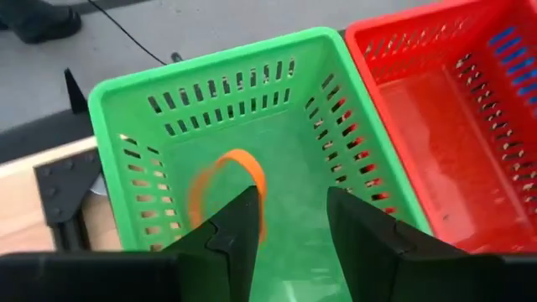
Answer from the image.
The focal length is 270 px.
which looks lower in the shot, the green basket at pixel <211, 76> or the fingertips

The fingertips.

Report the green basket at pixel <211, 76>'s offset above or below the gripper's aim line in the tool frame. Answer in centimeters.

4.6 centimeters up.

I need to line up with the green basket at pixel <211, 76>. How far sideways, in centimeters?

3.7 centimeters left.

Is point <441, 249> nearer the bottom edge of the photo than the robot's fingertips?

Yes.

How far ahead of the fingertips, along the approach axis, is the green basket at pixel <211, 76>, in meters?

Around 0.030 meters.

